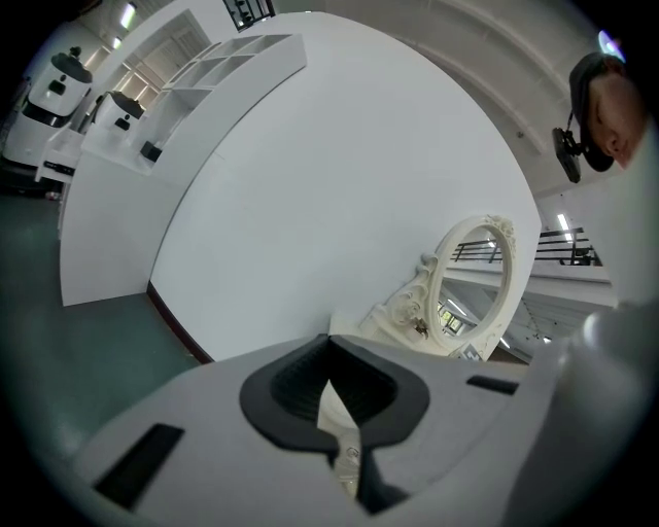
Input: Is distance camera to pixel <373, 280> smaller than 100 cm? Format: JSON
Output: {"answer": true}
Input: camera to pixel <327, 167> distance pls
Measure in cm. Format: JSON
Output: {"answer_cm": 61.6}
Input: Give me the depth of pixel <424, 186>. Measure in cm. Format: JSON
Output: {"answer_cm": 59.6}
